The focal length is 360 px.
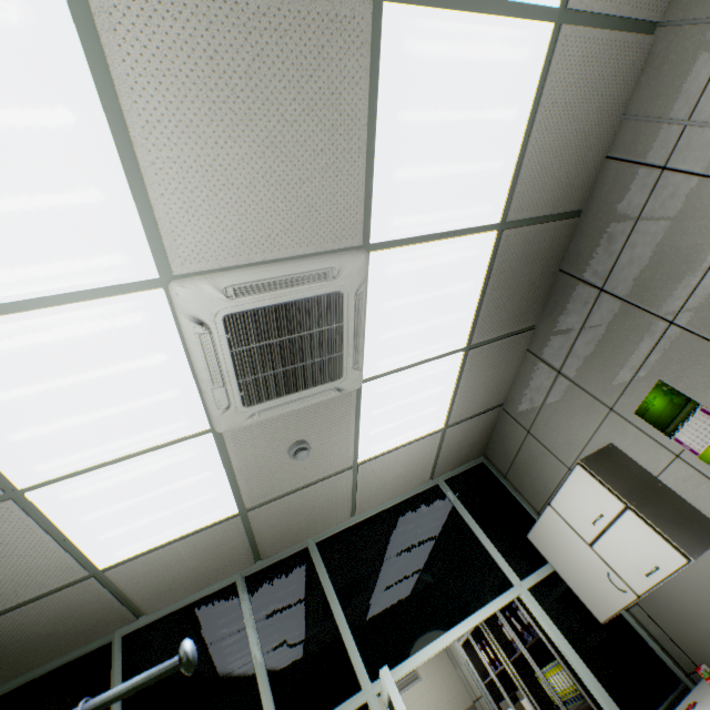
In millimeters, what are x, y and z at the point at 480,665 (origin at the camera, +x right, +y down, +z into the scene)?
(1725, 4248, 4863)

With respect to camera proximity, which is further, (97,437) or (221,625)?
(221,625)

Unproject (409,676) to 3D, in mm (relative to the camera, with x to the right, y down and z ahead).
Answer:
(1056, 6177, 6828)

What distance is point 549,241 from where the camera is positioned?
8.64 feet

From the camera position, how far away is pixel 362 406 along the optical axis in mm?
2742

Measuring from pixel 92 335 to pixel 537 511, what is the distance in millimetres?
4250

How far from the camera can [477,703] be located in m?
6.43

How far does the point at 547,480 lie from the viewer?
3592 millimetres

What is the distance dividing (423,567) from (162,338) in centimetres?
316

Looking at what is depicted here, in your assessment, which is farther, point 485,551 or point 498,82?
point 485,551

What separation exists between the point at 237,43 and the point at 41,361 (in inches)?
58.6

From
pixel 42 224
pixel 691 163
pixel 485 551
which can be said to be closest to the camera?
pixel 42 224

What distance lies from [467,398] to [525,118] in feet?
7.47

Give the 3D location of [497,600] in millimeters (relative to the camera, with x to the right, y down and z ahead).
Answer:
(1285, 2214, 3199)

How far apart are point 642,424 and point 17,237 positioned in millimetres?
3717

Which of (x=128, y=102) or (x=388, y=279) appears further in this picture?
(x=388, y=279)

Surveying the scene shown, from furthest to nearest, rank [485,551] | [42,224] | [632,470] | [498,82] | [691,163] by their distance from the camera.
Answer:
[485,551], [632,470], [691,163], [498,82], [42,224]

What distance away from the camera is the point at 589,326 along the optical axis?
2793 mm

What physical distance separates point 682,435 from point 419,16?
290 centimetres

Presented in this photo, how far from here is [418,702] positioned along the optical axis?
6551 millimetres

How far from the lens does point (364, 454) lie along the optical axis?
10.3ft

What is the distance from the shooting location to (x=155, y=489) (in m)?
2.26

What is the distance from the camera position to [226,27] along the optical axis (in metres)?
1.21
